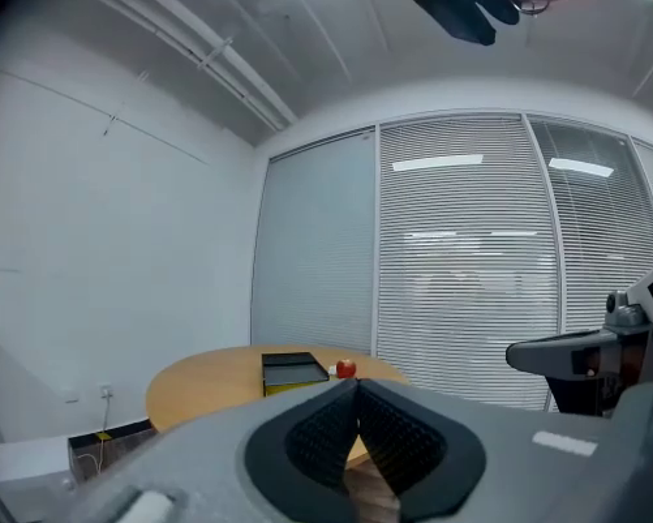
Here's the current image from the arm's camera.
what is distance between the round wooden table seen at (203, 390) and pixel (376, 347)
=> 913 mm
what is distance between pixel (262, 224) and pixel (540, 335)
=> 2183 mm
what is distance between pixel (197, 166) and pixel (402, 347)
=> 2116 mm
what is distance between pixel (207, 179) and pixel (505, 290)
=> 2341 mm
What's the distance from my viewpoint to the round wooden table seen at (203, 390)?
=> 524 mm
From this vantage point, how far off is pixel (207, 179)?
=> 1619 mm
